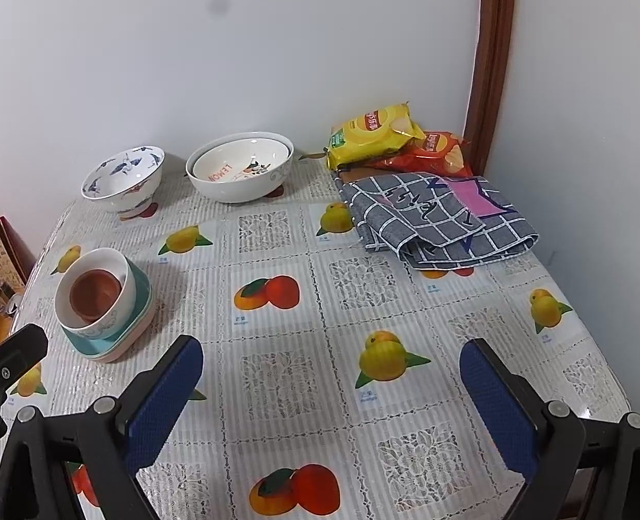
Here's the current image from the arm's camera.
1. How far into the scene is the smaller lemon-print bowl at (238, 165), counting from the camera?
59.8 cm.
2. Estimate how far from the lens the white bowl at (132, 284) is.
It's about 33.0 cm away.
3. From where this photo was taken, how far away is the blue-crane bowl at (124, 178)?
Somewhere near 56.2 cm.
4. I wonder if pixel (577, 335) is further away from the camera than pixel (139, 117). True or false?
false
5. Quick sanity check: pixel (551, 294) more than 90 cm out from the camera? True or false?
false
